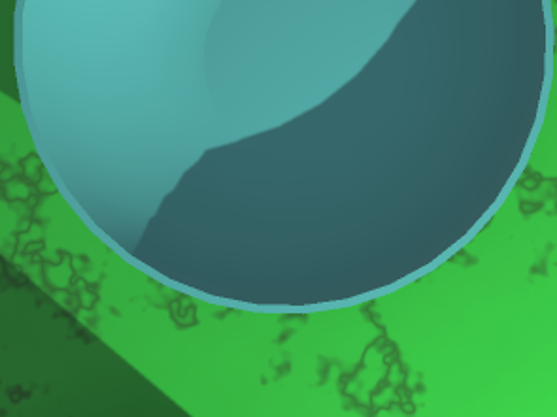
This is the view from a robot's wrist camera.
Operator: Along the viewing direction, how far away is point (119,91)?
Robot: roughly 44.0 centimetres
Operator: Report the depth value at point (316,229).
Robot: roughly 43.0 centimetres
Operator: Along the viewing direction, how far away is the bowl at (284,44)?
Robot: roughly 44.1 centimetres
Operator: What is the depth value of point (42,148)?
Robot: roughly 41.2 centimetres
